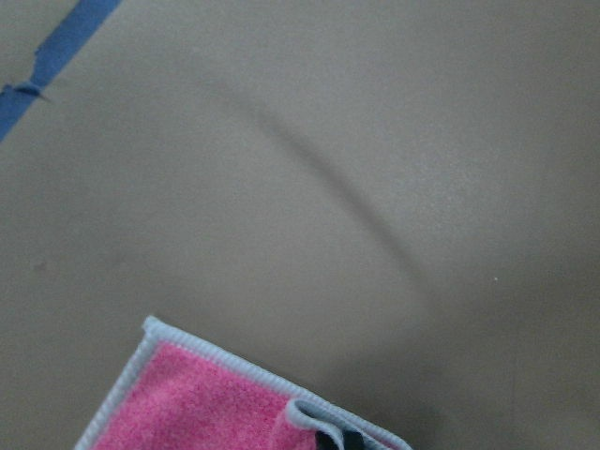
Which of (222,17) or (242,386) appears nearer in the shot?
(222,17)

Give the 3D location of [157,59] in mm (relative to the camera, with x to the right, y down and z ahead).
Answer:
(-52, -60, 157)

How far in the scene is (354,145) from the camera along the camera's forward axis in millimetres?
171

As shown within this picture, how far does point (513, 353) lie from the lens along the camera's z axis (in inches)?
7.62

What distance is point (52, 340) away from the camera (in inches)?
6.54

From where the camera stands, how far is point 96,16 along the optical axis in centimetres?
15.2

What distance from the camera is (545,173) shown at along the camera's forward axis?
0.600 ft

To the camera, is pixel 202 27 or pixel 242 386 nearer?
pixel 202 27

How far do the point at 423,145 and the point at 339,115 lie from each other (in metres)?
0.036

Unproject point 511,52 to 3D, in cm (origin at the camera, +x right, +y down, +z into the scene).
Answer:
(8.4, -6.9, 17.3)

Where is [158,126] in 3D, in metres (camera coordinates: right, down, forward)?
(-0.053, -0.036, 0.161)

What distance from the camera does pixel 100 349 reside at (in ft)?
0.554

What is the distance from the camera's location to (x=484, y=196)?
18.1cm

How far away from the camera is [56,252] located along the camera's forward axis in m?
0.162

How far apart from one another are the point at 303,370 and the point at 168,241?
77mm

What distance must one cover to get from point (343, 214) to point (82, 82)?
10.8 centimetres

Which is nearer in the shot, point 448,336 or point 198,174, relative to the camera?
point 198,174

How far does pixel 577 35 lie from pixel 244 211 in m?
0.153

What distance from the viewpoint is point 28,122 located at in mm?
155

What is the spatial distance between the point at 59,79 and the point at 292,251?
106mm

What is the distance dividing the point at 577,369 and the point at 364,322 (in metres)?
0.106
